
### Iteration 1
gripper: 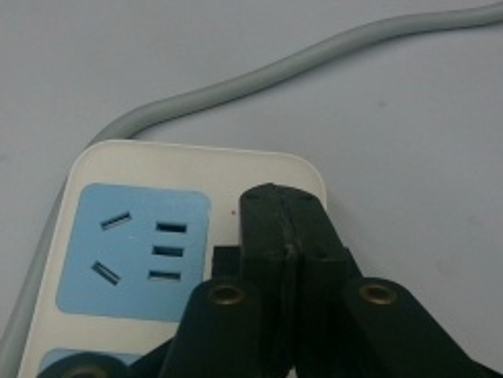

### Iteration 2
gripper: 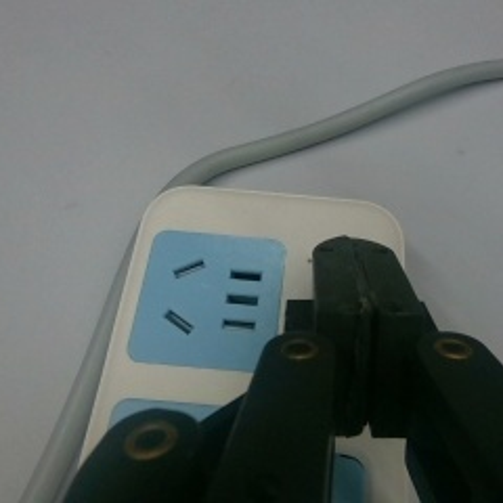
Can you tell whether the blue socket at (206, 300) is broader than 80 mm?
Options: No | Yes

No

